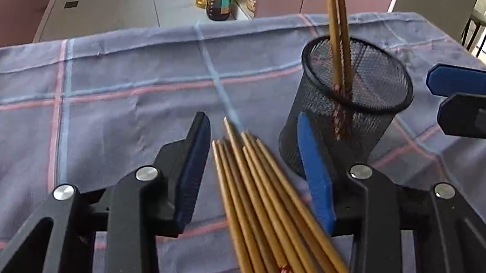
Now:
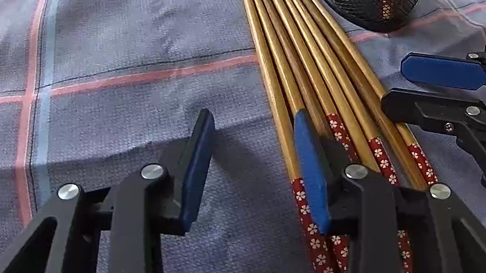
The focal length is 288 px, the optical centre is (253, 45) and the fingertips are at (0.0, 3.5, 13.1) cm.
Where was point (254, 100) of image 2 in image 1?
[226, 255]
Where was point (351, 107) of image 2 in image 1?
[299, 259]
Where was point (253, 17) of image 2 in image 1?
[224, 188]
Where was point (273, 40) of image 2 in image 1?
[239, 209]
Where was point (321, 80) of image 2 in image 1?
[276, 240]
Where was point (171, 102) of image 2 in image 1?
[165, 259]
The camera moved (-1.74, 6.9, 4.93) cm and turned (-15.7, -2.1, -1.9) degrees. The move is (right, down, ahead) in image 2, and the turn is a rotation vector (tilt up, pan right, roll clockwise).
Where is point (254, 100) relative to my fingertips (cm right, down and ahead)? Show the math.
In image 1: (226, 255)
Lens distortion: too large to triangulate
Estimated depth ≈ 14.2 cm
Right of the camera = (x − centre x) × depth ÷ focal length = (254 − 253) × 14.2 ÷ 288 = 0.0 cm
Down from the camera = (y − centre y) × depth ÷ focal length = (100 − 45) × 14.2 ÷ 288 = 2.7 cm
From the fingertips = (right, down, depth) − fingertips = (0.0, 2.7, 14.2) − (0.0, 3.5, 13.1) = (0.0, -0.8, 1.1) cm
Is that point where the fingertips would close? maybe
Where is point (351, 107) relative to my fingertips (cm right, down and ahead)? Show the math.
In image 1: (299, 259)
Lens distortion: large, but it mostly cancels out here
With the camera's turn undone = (299, 259) rotated by (15.7, 2.1, 1.9) degrees = (298, 157)
Disparity in x = 298 − 351 = -53 px
Pixels from centre = 298 − 253 = 45 px
Depth = (focal length × move right − pixels from centre × move ahead) ÷ disparity = (288 × (-1.74) − 45 × 4.93) ÷ (-53) = (-501.12 − 221.85) ÷ (-53) = -722.97 ÷ (-53) = 13.6 cm
Right of the camera ≈ 4.9 cm
Down from the camera ≈ 3.1 cm
From the fingertips = (right, down, depth) − fingertips = (4.9, 3.1, 13.6) − (0.0, 3.5, 13.1) = (4.9, -0.4, 0.5) cm
Is that point where the fingertips would close? maybe
